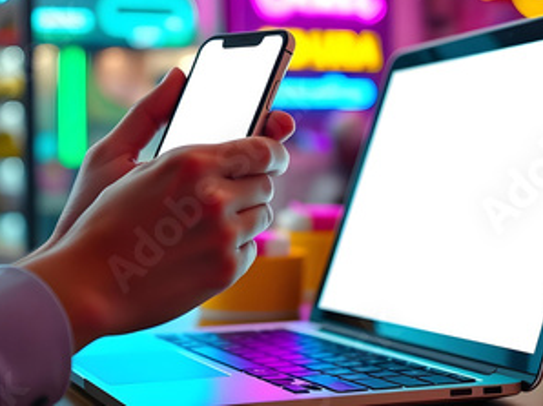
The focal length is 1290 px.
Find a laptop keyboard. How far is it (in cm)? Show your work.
Pixel: (310, 363)
Endpoints: (161, 337), (471, 381)
Size in pixels = sqrt((471 - 161)^2 + (381 - 337)^2) = 313 px
Physical size ≈ 21.1 cm
Depth = focal length * physical size / size in pixels = 1290 * 21.1 / 313 = 87.0 cm
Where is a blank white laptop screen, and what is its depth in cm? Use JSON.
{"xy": [472, 188], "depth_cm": 94.0}
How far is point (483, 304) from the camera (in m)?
0.88
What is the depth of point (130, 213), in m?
0.74
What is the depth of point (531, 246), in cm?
86.4
